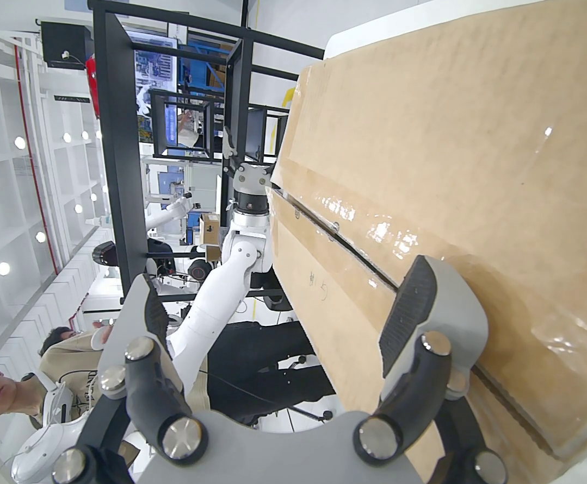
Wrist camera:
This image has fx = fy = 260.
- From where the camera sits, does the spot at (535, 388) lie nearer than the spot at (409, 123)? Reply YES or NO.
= YES
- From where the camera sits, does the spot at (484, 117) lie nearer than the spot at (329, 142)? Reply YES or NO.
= YES
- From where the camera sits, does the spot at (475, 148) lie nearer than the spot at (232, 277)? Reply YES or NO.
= YES
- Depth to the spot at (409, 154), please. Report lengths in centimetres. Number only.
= 13.4
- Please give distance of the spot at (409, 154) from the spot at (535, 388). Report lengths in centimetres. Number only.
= 10.7
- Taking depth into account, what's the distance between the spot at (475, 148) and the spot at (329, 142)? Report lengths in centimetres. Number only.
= 11.1
